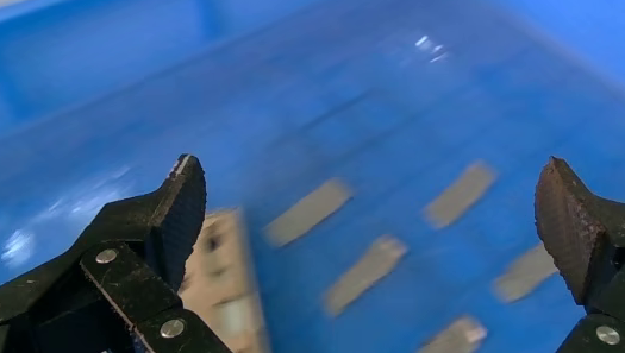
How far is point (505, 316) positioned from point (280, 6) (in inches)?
9.77

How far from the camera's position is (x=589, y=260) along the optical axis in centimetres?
12.1

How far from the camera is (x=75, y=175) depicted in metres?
0.30

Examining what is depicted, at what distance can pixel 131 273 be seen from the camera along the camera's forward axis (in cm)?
10.6

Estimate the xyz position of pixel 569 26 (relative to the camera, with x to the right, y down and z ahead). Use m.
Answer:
(0.174, -0.101, 0.333)

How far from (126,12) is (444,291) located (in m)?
0.23

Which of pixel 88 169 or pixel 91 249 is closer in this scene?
pixel 91 249

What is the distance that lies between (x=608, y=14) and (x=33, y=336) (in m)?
0.34

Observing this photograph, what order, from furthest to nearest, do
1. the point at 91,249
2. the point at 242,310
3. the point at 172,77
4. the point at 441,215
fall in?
1. the point at 172,77
2. the point at 441,215
3. the point at 242,310
4. the point at 91,249

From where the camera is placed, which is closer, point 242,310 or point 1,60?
point 242,310

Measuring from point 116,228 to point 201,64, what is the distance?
239 mm

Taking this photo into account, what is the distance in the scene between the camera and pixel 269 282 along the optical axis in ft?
0.84

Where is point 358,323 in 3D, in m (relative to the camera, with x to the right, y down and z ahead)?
(0.022, 0.067, 0.240)

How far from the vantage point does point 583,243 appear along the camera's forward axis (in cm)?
12.5

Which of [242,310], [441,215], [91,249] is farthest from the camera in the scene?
[441,215]

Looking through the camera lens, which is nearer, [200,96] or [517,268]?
[517,268]

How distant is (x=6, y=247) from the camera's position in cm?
27.5

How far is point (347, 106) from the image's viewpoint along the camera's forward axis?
32.2 cm

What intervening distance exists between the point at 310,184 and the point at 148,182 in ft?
0.30

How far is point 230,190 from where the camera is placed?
0.950 feet

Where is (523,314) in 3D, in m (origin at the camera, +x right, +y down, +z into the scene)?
(0.097, 0.064, 0.237)

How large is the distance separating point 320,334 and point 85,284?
14.4 cm

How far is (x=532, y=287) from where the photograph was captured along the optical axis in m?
0.24
